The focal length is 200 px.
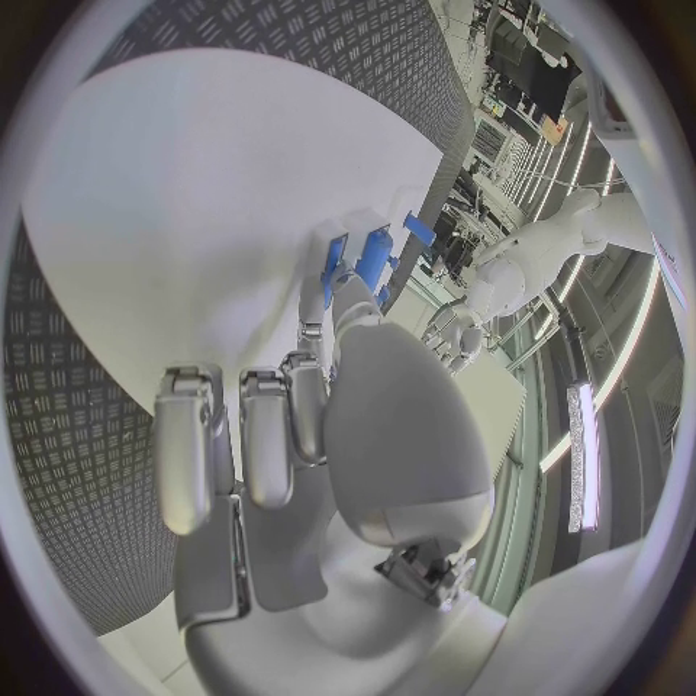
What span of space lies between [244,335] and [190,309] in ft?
0.13

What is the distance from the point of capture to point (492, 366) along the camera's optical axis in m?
1.04

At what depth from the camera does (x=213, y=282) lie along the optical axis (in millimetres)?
71

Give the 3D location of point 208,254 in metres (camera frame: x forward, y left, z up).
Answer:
(0.062, 0.051, 0.028)

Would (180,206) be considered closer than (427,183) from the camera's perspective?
Yes

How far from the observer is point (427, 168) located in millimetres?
204

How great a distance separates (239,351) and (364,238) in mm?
102

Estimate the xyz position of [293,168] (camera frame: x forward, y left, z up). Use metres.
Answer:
(0.072, 0.021, 0.063)

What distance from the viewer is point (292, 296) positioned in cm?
12.8

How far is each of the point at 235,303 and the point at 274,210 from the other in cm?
4.0

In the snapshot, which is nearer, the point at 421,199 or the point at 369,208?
the point at 369,208

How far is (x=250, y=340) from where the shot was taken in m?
0.11

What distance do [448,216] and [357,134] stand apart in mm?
1745

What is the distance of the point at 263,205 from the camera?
0.233ft

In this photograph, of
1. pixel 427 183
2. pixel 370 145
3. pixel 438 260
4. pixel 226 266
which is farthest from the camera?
pixel 438 260

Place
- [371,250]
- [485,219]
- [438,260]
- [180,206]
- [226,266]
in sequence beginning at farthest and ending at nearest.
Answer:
[438,260] → [485,219] → [371,250] → [226,266] → [180,206]

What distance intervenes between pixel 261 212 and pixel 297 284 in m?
0.06

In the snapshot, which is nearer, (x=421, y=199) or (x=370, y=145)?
(x=370, y=145)

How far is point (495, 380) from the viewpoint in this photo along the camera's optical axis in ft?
3.35

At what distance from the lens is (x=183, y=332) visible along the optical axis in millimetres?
69

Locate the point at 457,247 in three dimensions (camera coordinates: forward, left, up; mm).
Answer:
(1487, -1030, 712)

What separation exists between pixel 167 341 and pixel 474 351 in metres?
0.43

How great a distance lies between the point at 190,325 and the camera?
0.07m
